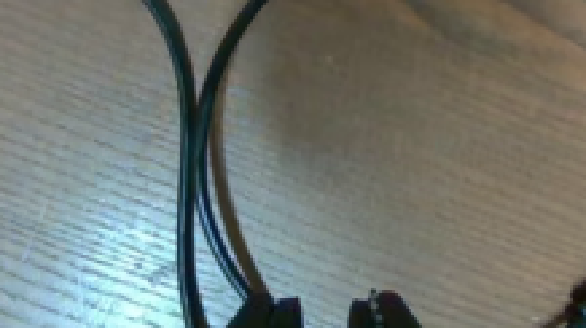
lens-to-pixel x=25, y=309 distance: 200 millimetres.
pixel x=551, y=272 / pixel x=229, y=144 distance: 122 millimetres.
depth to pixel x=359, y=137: 195 millimetres.
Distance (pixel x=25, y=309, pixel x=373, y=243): 118 millimetres.
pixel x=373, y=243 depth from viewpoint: 200 millimetres.
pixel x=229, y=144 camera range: 194 millimetres.
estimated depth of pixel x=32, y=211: 195 millimetres.
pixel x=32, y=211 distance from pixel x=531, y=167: 169 millimetres.
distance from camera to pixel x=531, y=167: 199 millimetres.
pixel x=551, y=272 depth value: 204 millimetres.
